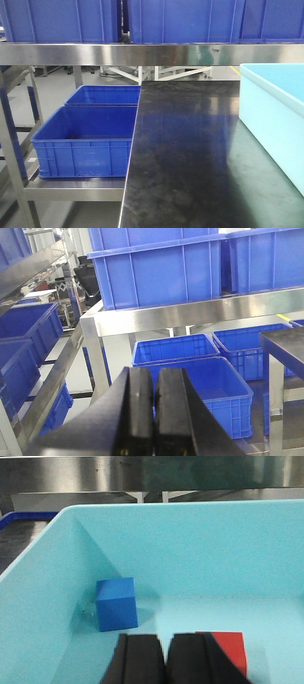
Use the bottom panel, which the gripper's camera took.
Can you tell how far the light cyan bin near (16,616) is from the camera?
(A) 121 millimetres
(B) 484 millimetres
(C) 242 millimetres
(C)
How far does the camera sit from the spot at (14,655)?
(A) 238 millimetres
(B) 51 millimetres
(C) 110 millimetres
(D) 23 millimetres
(A)
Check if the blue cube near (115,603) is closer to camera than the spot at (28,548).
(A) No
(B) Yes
(A)
